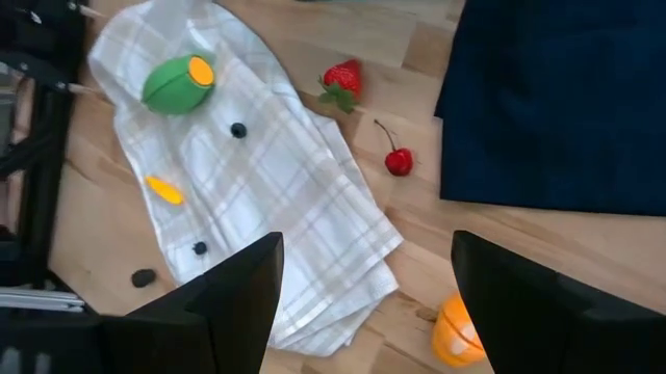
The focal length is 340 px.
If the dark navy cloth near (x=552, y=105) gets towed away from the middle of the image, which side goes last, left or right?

left

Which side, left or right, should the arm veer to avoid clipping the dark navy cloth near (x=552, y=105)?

left

